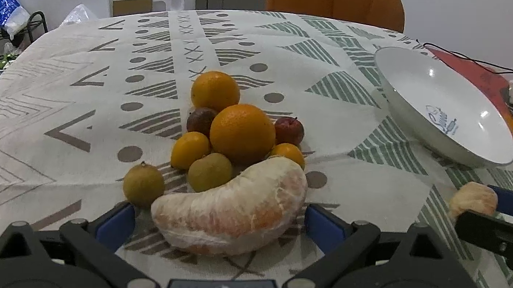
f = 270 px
Side to side, the width of the small orange seen at x=242, y=131 is about 40 mm.
Side to side, the width of the yellow fruit seen at x=215, y=90 is about 37 mm.
The Euclidean distance from the white plate seen at x=439, y=105 to the yellow-green fruit seen at x=211, y=171 measures 304 mm.
As far as I can tell, the small orange seen at x=242, y=131 is 166 mm from the camera.
